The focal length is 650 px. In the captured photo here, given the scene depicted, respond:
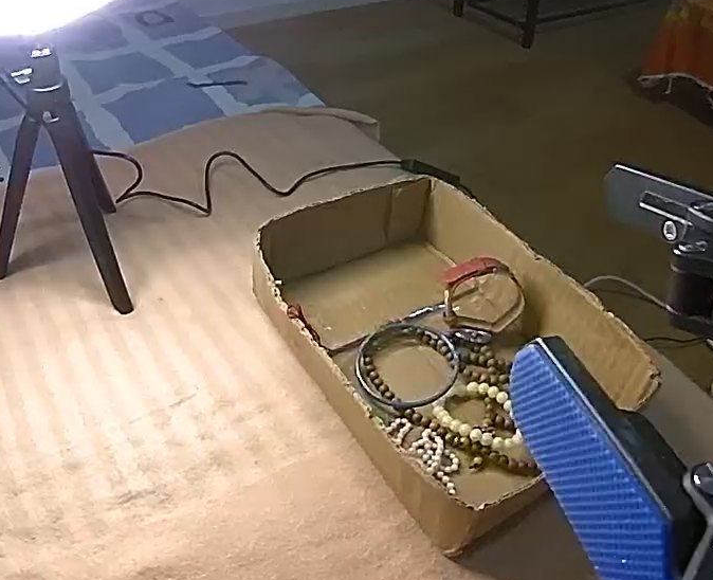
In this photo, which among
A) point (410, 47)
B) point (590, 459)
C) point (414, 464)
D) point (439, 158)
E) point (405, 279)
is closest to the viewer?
point (590, 459)

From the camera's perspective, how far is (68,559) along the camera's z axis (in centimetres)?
32.1

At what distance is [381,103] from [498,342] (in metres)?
1.113

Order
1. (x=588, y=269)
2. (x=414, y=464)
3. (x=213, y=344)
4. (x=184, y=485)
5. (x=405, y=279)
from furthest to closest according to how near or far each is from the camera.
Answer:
(x=588, y=269) > (x=405, y=279) > (x=213, y=344) > (x=184, y=485) > (x=414, y=464)

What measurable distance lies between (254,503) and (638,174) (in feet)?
0.925

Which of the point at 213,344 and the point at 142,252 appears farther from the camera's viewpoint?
the point at 142,252

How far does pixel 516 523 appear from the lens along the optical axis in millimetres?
370

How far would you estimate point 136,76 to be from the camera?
2.648 ft

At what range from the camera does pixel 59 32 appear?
923mm

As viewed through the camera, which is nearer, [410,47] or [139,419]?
[139,419]

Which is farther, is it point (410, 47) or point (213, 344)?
point (410, 47)

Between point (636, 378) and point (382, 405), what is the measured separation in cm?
16.7

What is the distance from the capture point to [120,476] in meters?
0.368

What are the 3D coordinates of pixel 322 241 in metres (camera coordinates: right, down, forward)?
(-0.026, -0.037, 0.502)

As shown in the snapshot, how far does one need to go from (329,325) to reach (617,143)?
45.92 inches

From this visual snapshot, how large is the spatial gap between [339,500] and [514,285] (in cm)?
20.6

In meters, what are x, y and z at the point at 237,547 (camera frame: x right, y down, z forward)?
(-0.060, 0.148, 0.345)

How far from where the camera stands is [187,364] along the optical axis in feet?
1.452

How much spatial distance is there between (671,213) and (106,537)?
325 millimetres

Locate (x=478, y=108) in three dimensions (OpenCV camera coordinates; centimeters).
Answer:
(29.6, -41.4, 148.1)

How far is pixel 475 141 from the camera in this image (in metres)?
1.367

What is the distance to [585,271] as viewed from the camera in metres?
1.052

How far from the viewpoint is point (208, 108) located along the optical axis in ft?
2.438
